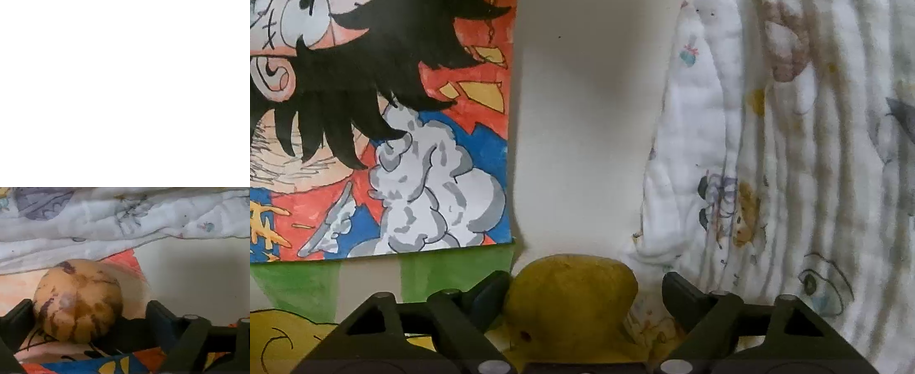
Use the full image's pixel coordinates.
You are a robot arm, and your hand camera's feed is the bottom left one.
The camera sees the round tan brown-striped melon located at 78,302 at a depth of 12.8 cm.
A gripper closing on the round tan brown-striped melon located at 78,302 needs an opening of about 4.9 cm.
